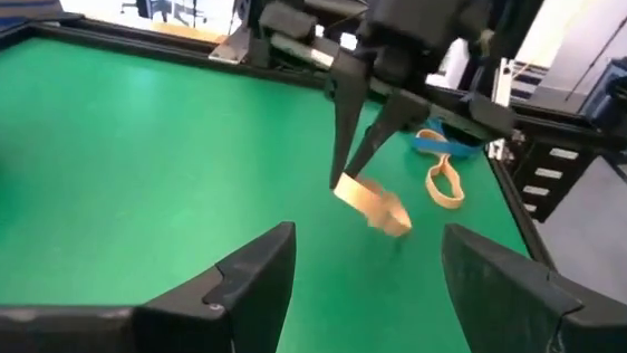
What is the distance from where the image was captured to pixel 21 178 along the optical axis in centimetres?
35.6

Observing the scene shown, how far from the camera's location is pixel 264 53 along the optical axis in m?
0.579

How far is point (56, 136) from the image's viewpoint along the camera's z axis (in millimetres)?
410

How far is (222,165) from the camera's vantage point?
41.0cm

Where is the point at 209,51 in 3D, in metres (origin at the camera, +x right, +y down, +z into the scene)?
(-0.173, -0.207, 0.614)

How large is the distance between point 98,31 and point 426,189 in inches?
23.22

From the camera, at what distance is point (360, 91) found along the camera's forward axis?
236mm

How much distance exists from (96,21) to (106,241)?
1.602 feet

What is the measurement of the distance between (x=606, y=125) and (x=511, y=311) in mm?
683

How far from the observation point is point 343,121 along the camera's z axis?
245mm

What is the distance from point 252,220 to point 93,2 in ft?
10.212

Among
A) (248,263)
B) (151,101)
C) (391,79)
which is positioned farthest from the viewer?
(151,101)

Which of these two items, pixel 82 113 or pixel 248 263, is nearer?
pixel 248 263

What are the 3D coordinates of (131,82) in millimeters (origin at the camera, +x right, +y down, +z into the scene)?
(-257, -133, 523)

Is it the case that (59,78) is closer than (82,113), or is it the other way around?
(82,113)

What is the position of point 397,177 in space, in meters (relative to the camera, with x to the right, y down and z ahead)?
(0.104, 0.001, 0.441)

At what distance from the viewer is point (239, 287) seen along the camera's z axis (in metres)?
0.067

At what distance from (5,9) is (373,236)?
3.086 meters

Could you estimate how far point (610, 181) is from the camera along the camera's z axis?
1.991 m

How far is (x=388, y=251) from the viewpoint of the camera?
0.346m

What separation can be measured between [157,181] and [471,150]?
0.395m

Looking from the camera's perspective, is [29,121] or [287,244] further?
[29,121]

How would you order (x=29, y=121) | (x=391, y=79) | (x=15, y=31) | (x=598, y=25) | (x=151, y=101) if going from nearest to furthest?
(x=391, y=79), (x=29, y=121), (x=151, y=101), (x=15, y=31), (x=598, y=25)
